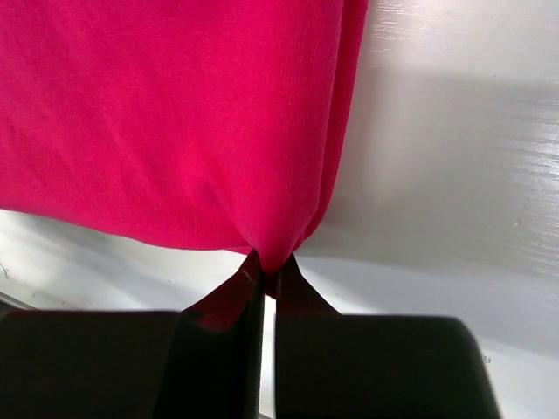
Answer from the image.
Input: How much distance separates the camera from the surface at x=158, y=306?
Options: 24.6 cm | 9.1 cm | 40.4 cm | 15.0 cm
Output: 24.6 cm
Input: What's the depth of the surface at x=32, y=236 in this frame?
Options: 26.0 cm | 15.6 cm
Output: 26.0 cm
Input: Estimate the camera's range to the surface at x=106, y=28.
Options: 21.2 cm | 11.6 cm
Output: 11.6 cm
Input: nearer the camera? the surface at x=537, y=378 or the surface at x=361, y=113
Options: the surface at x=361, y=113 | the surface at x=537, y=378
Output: the surface at x=361, y=113
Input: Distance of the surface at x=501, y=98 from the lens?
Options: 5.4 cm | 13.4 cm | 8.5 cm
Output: 8.5 cm
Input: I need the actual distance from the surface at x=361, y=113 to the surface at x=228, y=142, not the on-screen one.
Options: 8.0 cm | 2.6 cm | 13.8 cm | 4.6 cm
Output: 4.6 cm
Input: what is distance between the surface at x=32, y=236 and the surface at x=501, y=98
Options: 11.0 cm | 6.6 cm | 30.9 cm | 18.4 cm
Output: 30.9 cm
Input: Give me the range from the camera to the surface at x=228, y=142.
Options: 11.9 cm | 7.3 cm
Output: 11.9 cm
